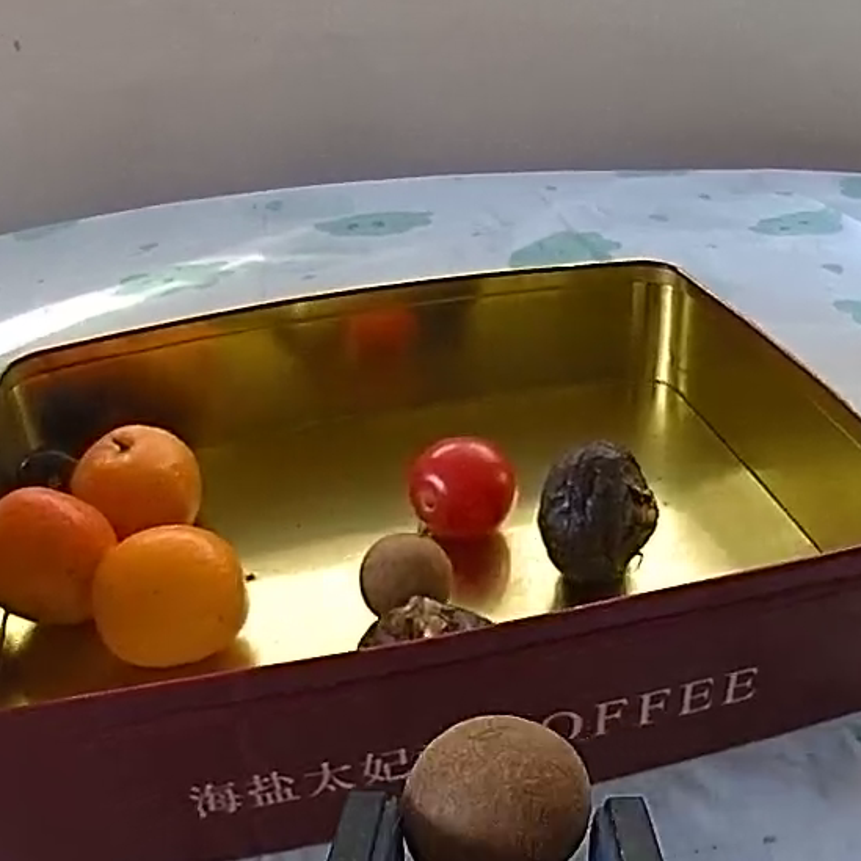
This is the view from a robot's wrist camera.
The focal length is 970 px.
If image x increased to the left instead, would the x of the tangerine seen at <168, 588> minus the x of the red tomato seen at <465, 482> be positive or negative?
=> Positive.
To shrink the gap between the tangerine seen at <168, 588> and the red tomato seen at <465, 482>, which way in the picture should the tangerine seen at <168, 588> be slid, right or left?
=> Right.
